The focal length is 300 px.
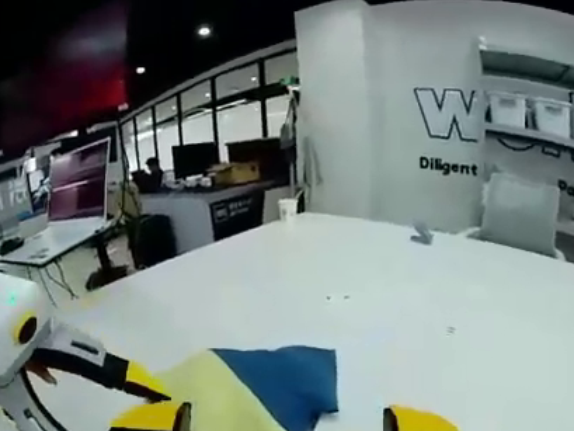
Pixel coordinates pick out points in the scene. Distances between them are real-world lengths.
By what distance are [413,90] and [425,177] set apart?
2.653 ft

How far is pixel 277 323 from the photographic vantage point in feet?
1.494

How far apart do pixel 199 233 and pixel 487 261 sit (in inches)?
85.85

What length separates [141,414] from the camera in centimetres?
7.5

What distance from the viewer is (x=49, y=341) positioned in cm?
16.9

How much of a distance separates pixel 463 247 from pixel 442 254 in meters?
0.116

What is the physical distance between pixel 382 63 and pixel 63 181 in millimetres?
2675

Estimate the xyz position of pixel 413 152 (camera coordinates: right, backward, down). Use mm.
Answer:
(1128, -2484, -608)

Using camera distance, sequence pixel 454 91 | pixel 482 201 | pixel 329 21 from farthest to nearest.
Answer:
pixel 329 21, pixel 454 91, pixel 482 201

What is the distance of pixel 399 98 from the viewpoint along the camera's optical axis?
8.047 ft

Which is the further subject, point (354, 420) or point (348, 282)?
point (348, 282)

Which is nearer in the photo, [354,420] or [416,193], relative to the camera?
[354,420]

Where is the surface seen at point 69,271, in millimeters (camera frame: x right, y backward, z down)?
(-2566, -2777, 536)

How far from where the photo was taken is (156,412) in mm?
79

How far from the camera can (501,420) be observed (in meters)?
0.210

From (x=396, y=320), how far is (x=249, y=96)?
4.126 m

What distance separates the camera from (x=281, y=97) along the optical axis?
373.8 cm

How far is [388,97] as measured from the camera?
250.6 cm

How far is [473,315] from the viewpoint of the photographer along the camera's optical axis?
43.1 cm

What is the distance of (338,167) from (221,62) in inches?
108.68

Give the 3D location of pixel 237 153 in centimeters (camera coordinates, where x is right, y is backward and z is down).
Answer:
(-66.0, -399.1, -86.2)

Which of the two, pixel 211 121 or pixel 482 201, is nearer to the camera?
pixel 482 201

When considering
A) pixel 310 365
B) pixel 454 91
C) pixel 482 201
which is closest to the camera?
pixel 310 365
